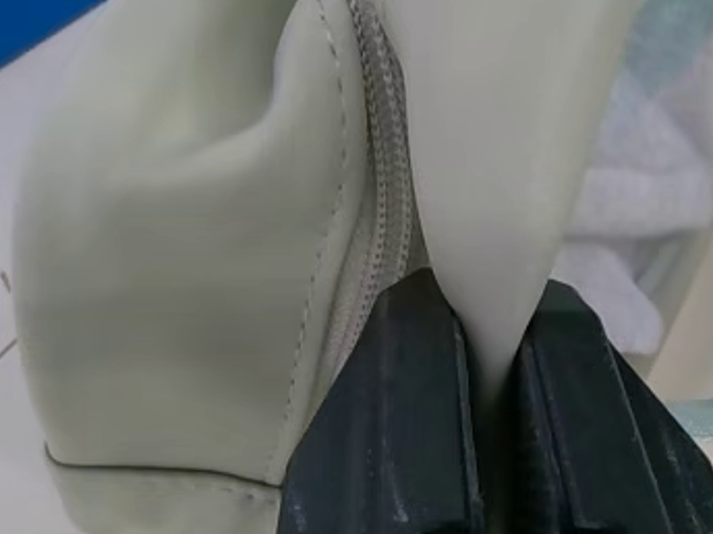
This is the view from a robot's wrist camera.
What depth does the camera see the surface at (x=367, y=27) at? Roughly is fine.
9 centimeters.
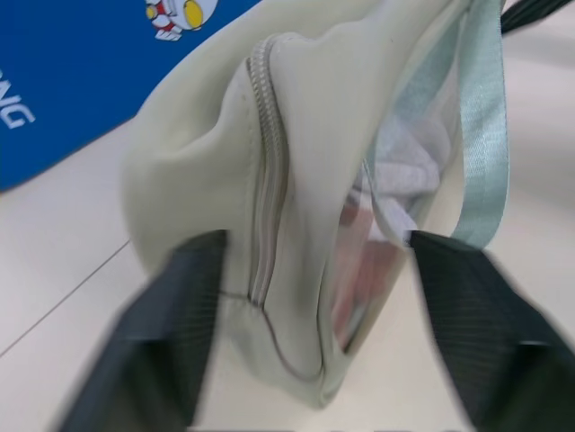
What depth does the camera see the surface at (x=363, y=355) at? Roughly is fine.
18 centimeters.
